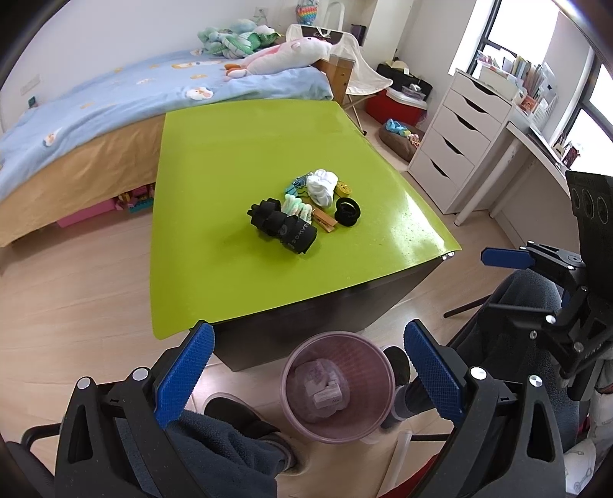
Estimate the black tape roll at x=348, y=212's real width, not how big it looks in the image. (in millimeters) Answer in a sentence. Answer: In reality, the black tape roll at x=348, y=212 is 35 millimeters wide.
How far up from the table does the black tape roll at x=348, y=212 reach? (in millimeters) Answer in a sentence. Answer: In this pose, the height of the black tape roll at x=348, y=212 is 21 millimeters.
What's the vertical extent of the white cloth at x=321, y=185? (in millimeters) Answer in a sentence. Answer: As it sits, the white cloth at x=321, y=185 is 44 millimeters tall.
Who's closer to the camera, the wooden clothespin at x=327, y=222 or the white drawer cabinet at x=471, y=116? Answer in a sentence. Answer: Of the wooden clothespin at x=327, y=222 and the white drawer cabinet at x=471, y=116, the lower depth value goes to the wooden clothespin.
